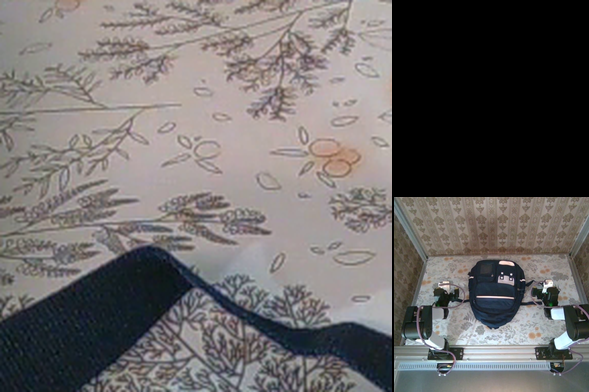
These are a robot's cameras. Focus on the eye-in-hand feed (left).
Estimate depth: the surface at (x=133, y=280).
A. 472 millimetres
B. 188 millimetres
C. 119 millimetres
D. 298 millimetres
B
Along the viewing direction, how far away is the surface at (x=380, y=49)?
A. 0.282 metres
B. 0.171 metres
A
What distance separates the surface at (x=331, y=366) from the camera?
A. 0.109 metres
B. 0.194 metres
B
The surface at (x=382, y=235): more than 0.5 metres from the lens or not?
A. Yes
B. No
B
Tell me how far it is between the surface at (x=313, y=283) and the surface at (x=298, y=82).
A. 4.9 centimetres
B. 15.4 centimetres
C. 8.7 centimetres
C
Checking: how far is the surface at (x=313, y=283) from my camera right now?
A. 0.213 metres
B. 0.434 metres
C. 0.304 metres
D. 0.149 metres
A
